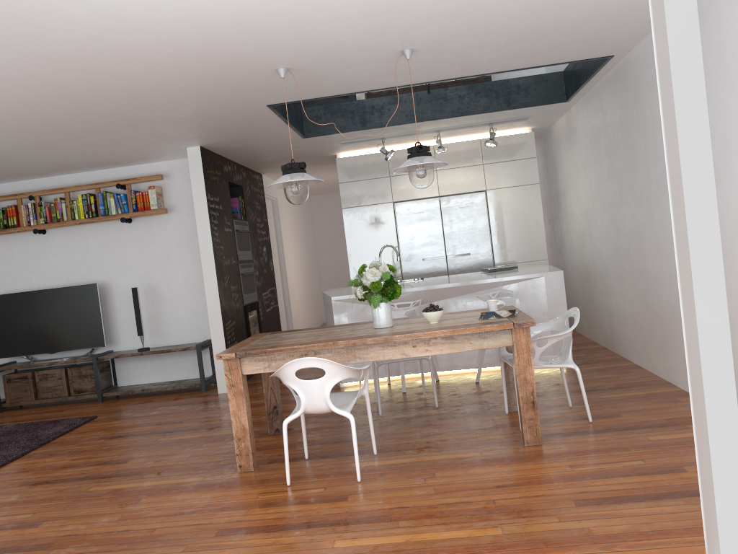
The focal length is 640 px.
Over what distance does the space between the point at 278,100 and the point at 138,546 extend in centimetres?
336

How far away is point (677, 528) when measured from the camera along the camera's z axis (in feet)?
8.30

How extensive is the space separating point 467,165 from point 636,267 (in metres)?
2.93

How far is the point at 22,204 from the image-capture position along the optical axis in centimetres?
705

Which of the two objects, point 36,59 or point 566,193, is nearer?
point 36,59

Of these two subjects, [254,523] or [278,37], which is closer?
[254,523]

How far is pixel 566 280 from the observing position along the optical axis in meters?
8.00

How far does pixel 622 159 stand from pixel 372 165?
324 centimetres

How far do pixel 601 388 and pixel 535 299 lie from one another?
3.84ft

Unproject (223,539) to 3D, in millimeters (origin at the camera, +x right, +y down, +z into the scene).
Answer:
(-667, 1207, 2936)

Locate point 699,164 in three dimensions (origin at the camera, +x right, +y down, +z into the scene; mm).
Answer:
(918, -313, 1775)

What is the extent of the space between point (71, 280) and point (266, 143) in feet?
8.88

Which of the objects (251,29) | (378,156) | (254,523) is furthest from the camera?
(378,156)

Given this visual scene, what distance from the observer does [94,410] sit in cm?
644

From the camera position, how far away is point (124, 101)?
4534 millimetres

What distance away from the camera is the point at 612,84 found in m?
5.34

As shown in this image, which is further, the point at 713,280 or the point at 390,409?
the point at 390,409

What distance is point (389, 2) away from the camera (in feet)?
10.9

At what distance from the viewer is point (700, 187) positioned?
1.78 m

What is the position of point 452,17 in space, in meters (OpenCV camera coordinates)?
(0.48, -1.48, 3.65)

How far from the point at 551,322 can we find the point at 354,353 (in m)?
1.49

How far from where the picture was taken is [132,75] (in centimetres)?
399

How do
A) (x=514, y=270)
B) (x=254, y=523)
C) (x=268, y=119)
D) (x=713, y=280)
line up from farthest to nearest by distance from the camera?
(x=514, y=270) > (x=268, y=119) > (x=254, y=523) > (x=713, y=280)
